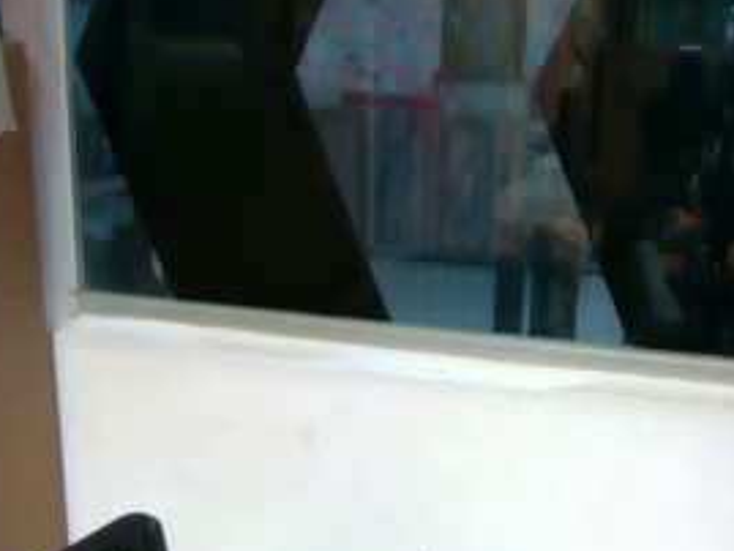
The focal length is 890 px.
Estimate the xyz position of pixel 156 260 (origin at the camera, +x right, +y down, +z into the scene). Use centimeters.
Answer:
(-18.4, -1.4, 84.7)

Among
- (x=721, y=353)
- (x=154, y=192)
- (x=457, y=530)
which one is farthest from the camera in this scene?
(x=154, y=192)

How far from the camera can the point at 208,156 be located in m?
0.804

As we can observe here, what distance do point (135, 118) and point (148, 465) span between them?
0.313 metres

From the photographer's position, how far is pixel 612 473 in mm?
707

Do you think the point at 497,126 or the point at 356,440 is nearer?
the point at 497,126

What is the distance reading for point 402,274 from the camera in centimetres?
76.1

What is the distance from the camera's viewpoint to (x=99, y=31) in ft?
2.672

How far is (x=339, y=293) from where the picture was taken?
31.02 inches

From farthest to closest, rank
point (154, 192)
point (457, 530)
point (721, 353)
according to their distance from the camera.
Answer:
1. point (154, 192)
2. point (457, 530)
3. point (721, 353)

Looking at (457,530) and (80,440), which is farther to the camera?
(80,440)

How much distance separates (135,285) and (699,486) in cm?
53.1

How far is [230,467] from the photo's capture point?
0.831 m

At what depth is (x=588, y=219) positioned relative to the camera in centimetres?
69.0

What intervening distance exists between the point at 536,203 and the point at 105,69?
39.8 centimetres

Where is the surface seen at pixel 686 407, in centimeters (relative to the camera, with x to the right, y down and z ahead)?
(25.2, 10.5, 67.2)

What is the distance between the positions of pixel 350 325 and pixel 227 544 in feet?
0.791

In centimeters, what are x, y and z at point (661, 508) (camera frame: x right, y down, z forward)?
(24.0, 19.1, 69.9)

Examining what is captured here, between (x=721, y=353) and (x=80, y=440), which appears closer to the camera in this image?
(x=721, y=353)

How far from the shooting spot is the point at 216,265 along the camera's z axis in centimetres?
82.6

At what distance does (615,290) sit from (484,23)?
0.236 metres

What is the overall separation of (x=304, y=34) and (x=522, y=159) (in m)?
0.209

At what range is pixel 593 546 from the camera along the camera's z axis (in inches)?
28.66
